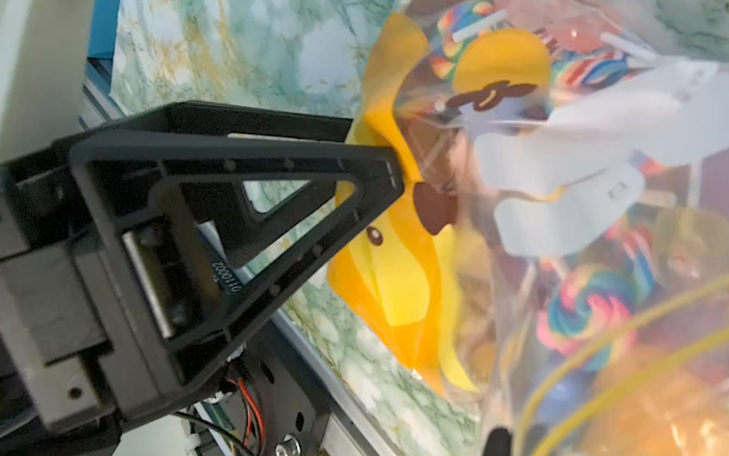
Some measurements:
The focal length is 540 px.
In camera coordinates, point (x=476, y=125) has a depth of 14 centimetres.
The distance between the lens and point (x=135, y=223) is 16 centimetres.
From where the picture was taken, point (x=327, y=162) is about 17 centimetres away.
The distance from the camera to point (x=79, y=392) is 17 centimetres.
